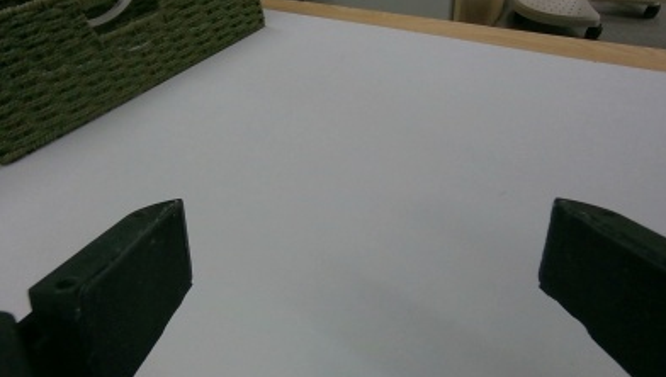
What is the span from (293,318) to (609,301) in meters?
0.17

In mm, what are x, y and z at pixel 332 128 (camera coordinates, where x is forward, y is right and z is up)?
(342, -1, 56)

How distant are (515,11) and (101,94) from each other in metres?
1.81

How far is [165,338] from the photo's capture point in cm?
21.3

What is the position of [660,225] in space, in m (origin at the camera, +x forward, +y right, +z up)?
(0.227, 0.201, -0.023)

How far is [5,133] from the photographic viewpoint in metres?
0.35

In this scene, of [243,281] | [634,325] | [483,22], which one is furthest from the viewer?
[483,22]

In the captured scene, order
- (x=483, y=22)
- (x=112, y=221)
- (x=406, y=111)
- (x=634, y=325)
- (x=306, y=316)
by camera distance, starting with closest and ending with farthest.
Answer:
(x=634, y=325), (x=306, y=316), (x=112, y=221), (x=406, y=111), (x=483, y=22)

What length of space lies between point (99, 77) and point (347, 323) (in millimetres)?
381

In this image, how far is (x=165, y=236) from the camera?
0.262ft

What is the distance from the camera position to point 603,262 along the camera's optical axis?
76 millimetres

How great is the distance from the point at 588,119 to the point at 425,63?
0.557 feet

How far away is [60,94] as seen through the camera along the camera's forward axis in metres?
0.38

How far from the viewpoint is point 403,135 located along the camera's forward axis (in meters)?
0.32

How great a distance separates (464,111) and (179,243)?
1.003 feet

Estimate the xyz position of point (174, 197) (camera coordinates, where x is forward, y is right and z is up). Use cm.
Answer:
(30.0, -13.0, -0.8)

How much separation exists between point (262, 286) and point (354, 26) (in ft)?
1.32

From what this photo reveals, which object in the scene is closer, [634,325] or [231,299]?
[634,325]

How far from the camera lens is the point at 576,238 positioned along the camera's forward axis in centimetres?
8.3

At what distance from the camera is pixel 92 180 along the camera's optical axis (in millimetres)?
330

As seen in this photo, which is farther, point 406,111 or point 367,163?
point 406,111

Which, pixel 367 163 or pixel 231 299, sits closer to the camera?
pixel 231 299

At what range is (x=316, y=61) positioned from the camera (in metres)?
0.44
